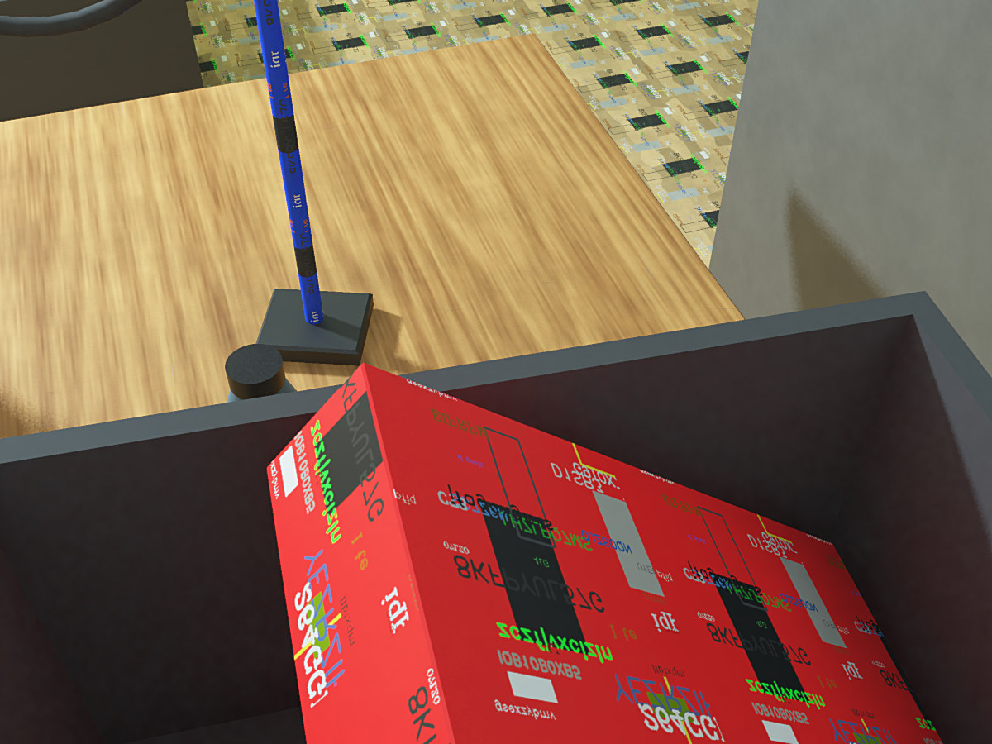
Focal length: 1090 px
Please report how much more distance separates the camera from the spot at (183,105) than from the spot at (482,639). Roughly is fine. Say it as you would aloud.
Answer: Sixty-seven centimetres
Please report how much more distance separates the camera from the spot at (864,518) than from the spot at (660,545). Roughly is fine. Say it as you would aloud.
Answer: Thirteen centimetres
Please report how much more distance separates the camera from the spot at (126,31) than from the spot at (593,126). Roughly is fine. Say it as you would aloud.
Answer: One hundred ten centimetres
How far is the spot at (979,322) from me, looking through this camera? Roughly is fine. Say it as you would aloud.
Answer: Ninety-two centimetres
Could you tell me how far apart the spot at (979,322) and the spot at (183,105) really are? Roughly is fine. Say it as you would aloud.
Answer: Seventy-one centimetres
dist the spot at (593,126) to the spot at (126,31)? Roughly is fine. Say it as you would aloud.
Answer: One hundred forty-two centimetres
